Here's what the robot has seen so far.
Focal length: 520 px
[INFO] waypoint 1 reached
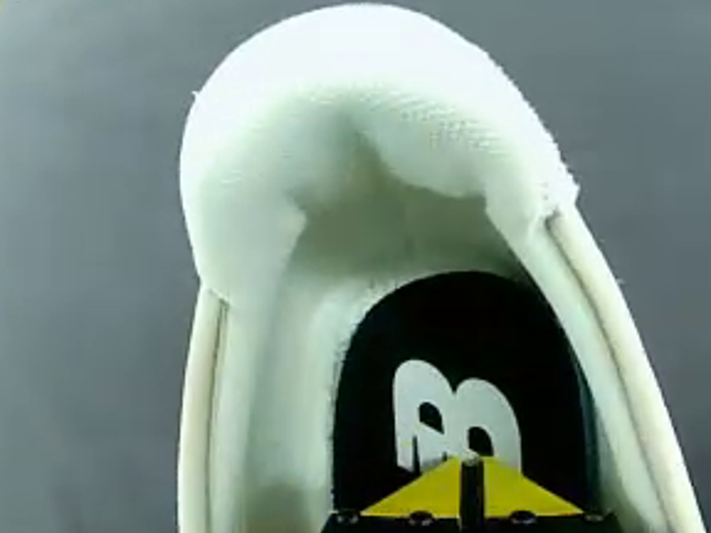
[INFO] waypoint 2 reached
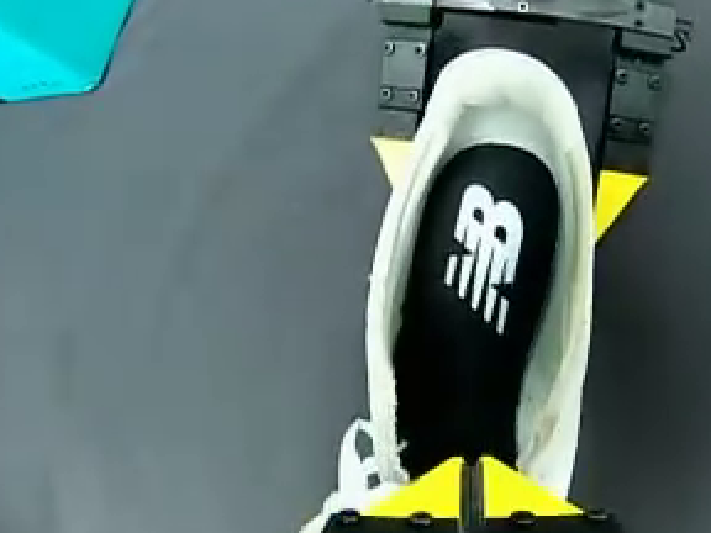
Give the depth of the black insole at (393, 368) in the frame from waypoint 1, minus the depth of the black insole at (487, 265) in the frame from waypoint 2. -0.101 m.
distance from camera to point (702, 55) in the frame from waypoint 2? 0.230 m.
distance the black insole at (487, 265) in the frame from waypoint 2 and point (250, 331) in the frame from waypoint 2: 0.137 m.
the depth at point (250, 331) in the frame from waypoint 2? 0.282 m.
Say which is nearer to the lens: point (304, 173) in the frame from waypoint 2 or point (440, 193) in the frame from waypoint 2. Point (440, 193) in the frame from waypoint 2.
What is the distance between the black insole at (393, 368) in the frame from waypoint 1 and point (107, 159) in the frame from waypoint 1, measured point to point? 0.188 m.
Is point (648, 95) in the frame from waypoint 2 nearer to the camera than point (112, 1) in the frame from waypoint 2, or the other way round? Point (648, 95) in the frame from waypoint 2.
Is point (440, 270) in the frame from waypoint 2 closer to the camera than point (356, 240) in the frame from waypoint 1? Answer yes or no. No.
